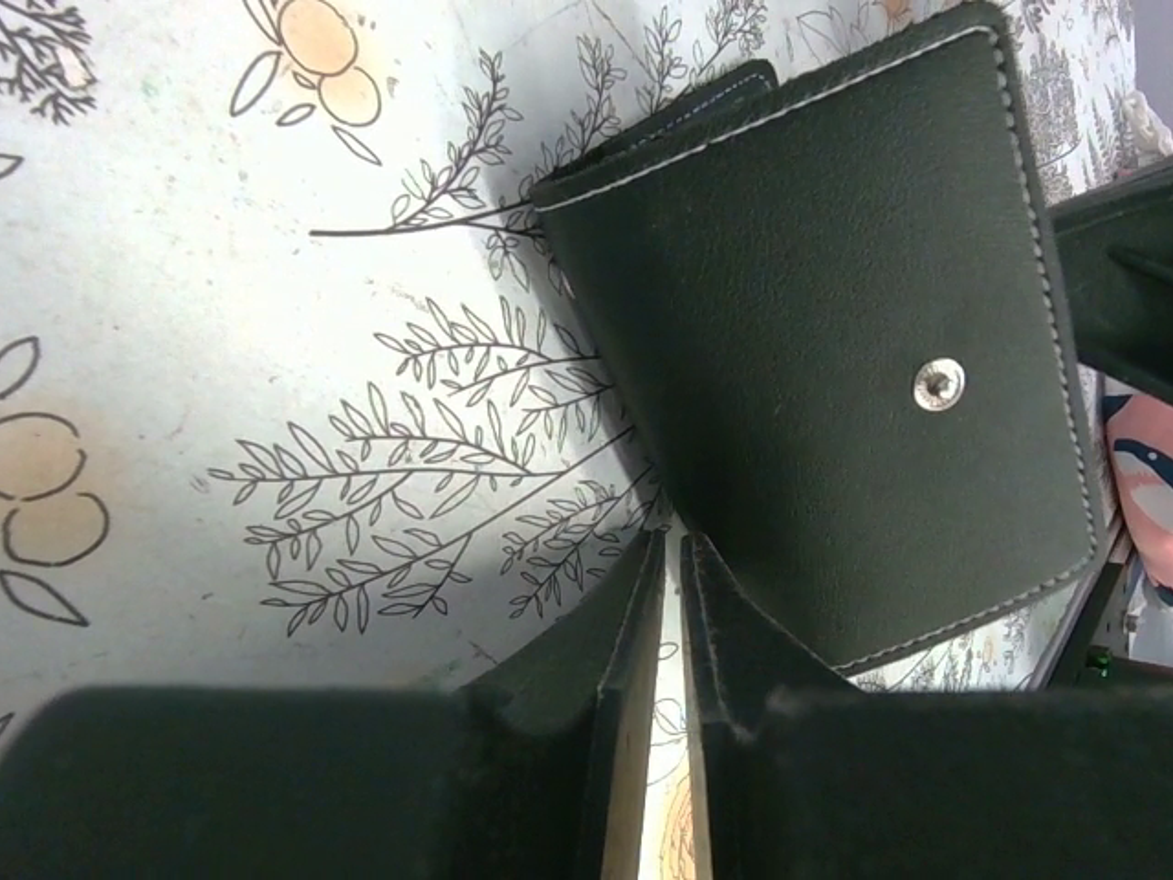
Question: Give me the depth of the card holder located at [800, 237]. Give it in cm.
Answer: 12.0 centimetres

Question: How broad is the card holder located at [800, 237], in cm?
Answer: 7.3 centimetres

Question: What is the longest measurement of the card holder located at [800, 237], in cm?
Answer: 11.8 centimetres

